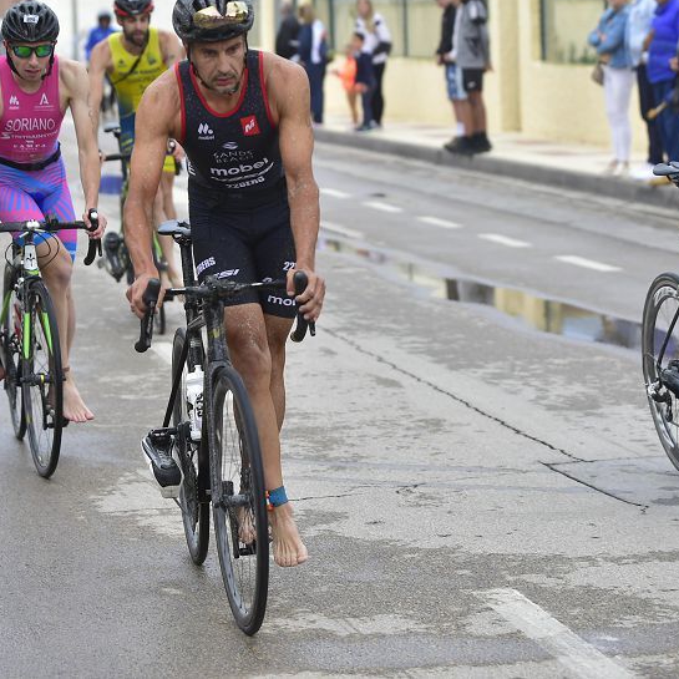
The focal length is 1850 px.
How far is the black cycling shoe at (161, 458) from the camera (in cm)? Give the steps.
Edges: (156, 428), (166, 488)
Actual span parallel to the image plane ~ 19.9 cm
Span in pixels = sqrt((166 - 156)**2 + (488 - 428)**2) = 61 px
Distance = focal length * actual span / span in pixels = 1850 * 19.9 / 61 = 603.5 cm
